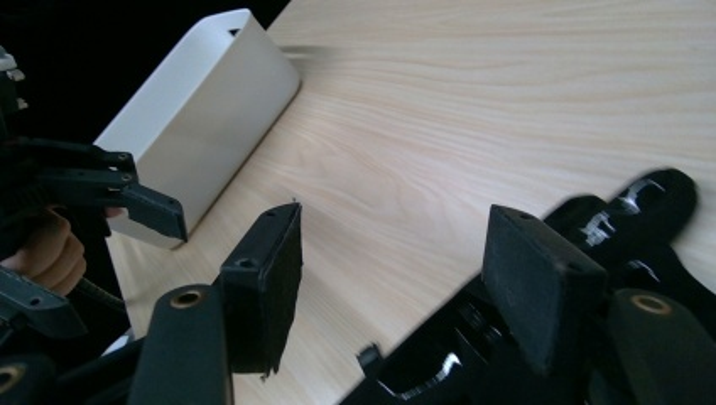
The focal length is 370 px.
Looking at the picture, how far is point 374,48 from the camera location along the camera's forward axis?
39.7 centimetres

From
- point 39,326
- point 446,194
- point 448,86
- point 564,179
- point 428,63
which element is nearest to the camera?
point 39,326

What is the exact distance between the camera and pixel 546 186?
0.207 metres

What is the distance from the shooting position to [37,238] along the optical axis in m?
0.218

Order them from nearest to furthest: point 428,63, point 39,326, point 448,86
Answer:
point 39,326 → point 448,86 → point 428,63

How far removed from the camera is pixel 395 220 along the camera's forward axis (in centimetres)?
25.7

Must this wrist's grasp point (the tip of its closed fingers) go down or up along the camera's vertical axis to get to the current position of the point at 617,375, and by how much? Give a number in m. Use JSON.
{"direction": "down", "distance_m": 0.021}

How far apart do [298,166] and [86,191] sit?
0.613 ft

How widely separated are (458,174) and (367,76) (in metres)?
0.179

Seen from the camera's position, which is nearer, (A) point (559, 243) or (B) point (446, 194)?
(A) point (559, 243)

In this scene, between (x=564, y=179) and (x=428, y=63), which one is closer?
(x=564, y=179)

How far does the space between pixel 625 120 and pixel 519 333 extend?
178 mm

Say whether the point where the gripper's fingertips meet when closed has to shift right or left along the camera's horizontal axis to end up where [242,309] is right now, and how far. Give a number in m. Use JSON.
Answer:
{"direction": "left", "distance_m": 0.031}

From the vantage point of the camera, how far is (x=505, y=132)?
0.242m

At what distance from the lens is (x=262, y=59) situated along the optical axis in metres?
0.393

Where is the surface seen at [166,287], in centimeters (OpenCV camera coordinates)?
(-20.1, 9.0, 38.4)

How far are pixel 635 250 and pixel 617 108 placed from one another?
9.5cm

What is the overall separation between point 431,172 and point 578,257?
0.628 feet

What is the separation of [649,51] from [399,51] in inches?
8.19

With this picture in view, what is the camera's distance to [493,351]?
16.9 centimetres

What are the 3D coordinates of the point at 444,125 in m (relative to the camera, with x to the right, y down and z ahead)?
(0.066, -0.058, 0.276)

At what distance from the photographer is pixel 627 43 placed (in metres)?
0.225

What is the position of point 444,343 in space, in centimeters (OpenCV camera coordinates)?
(4.4, 7.1, 18.5)

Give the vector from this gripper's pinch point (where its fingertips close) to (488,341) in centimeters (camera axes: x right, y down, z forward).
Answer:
(5.3, 6.0, 6.1)

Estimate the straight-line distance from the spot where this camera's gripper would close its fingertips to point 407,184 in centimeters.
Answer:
15.9

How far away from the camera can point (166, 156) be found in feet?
1.165

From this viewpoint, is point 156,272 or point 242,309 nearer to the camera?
point 242,309
